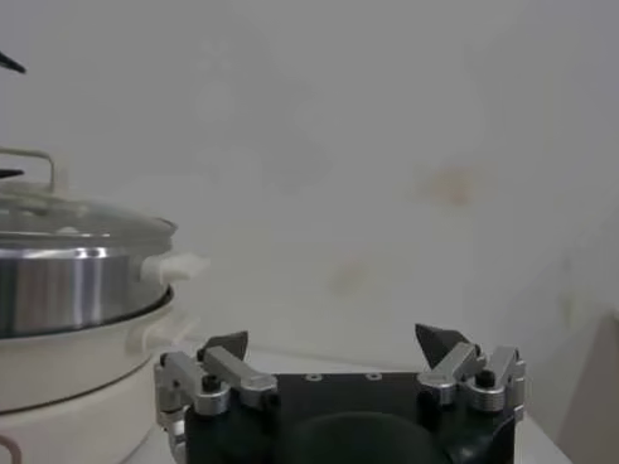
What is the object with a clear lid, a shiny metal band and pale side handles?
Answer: A steamer or cooking pot.
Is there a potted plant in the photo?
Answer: No, there is no potted plant in view.
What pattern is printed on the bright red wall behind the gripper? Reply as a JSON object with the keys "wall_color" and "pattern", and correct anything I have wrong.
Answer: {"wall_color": "pale grey or off-white, not bright red", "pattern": "no printed pattern, just a few faint brownish stains"}
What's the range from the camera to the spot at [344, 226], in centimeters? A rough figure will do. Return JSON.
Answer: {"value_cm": 69}
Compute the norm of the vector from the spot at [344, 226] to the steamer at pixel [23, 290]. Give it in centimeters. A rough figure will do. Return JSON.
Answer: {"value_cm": 48}
